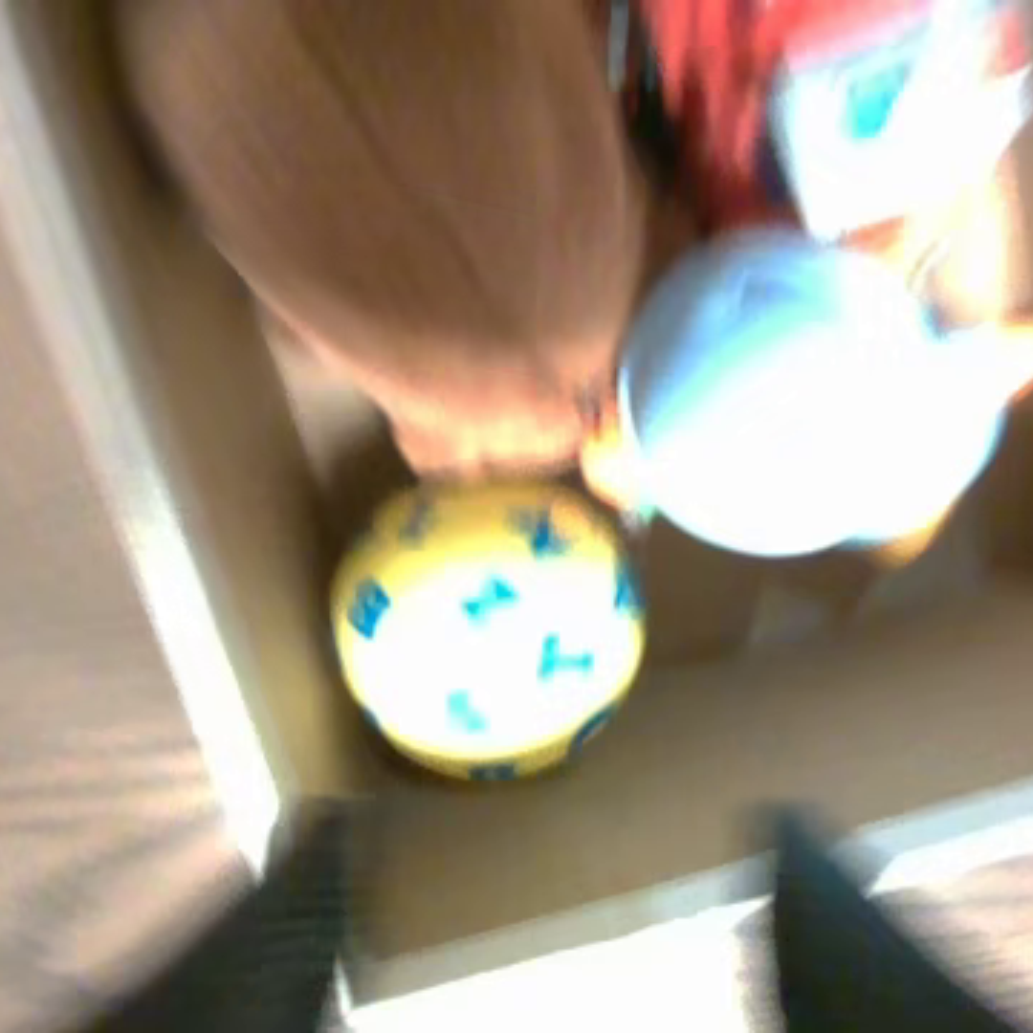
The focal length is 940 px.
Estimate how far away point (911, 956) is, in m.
0.063
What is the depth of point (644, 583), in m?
0.245
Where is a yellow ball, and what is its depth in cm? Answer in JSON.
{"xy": [489, 615], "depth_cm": 17.7}
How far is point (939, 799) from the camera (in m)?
0.165
